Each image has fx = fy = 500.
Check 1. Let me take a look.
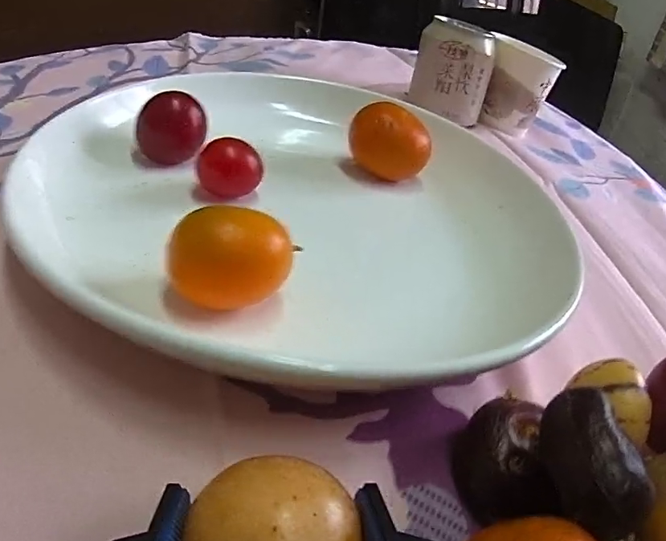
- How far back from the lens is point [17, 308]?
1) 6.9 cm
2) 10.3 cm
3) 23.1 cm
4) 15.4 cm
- 4
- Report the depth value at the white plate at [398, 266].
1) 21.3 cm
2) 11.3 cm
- 1
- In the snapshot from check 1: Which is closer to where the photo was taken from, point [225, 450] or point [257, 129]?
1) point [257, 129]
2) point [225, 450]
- 2
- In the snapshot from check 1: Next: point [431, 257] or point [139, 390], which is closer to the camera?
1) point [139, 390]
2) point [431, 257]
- 1
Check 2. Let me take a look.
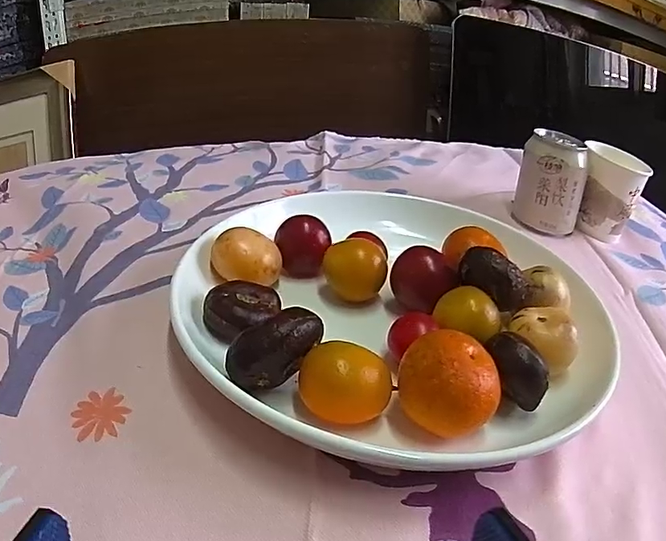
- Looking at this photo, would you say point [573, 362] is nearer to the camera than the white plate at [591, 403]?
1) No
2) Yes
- 1
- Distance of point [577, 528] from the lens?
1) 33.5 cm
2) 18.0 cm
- 2
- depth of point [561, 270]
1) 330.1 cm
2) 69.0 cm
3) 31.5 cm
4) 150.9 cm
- 3
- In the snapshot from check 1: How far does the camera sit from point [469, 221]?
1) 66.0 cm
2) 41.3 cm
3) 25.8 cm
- 3
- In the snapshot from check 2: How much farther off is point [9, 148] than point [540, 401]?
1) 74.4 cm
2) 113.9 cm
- 1
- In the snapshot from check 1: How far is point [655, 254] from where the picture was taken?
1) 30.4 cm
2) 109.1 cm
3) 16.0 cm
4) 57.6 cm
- 1
